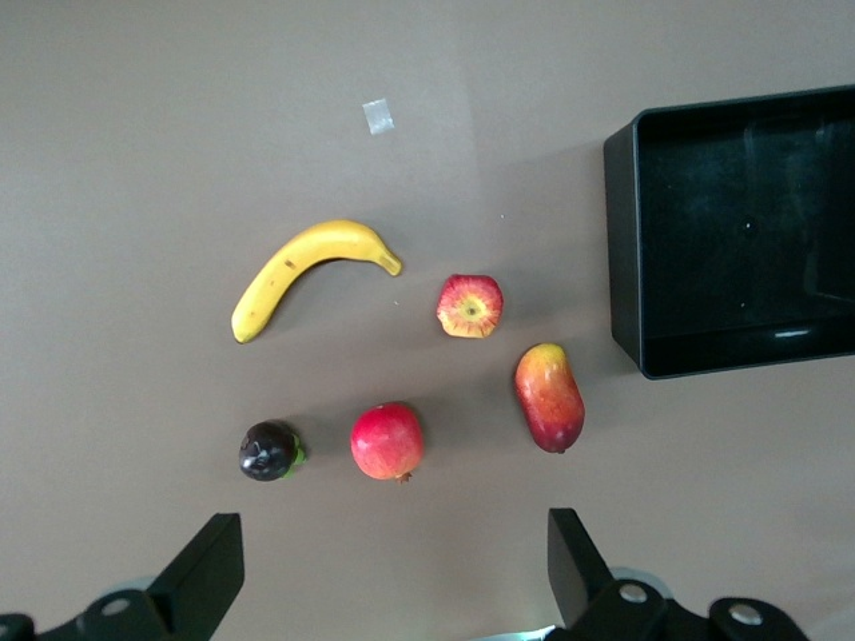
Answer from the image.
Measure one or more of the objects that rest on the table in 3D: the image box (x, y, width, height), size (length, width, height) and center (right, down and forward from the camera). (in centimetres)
1. red apple: [350, 403, 73, 79], [7.4, 7.2, 6.4], [-4.2, 12.5, 56.0] cm
2. red apple: [514, 343, 71, 110], [11.5, 6.2, 5.1], [13.0, 8.1, 56.1] cm

